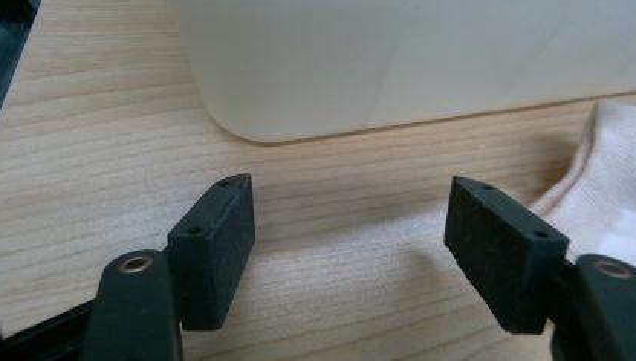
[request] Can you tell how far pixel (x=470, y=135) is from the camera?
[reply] 14.1 cm
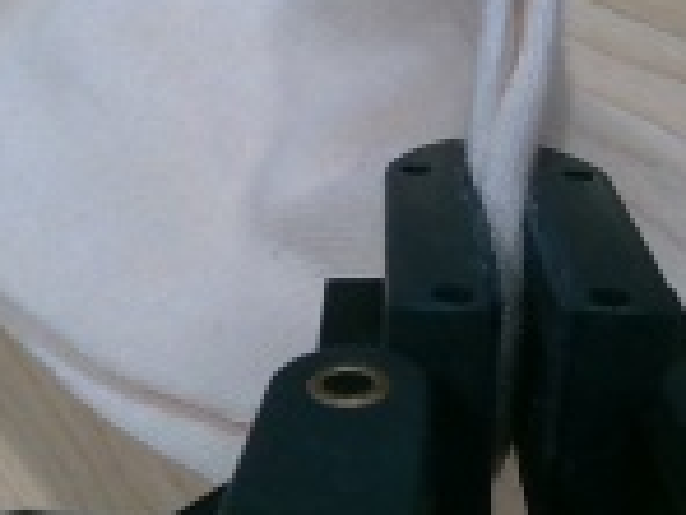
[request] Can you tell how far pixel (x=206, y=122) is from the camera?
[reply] 13.1 cm
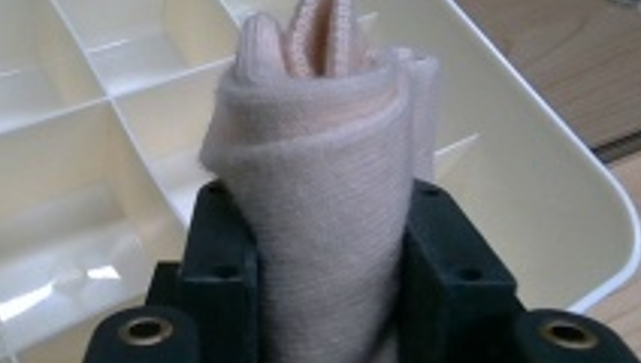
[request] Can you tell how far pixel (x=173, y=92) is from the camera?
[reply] 22.0 cm
